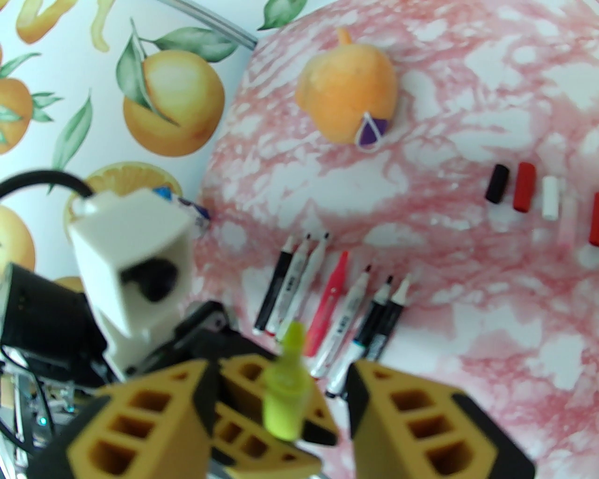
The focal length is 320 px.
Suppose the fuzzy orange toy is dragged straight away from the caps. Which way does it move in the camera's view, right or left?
Left.
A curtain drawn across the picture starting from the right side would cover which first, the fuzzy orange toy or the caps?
The caps.
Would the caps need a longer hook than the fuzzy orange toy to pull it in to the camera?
No.
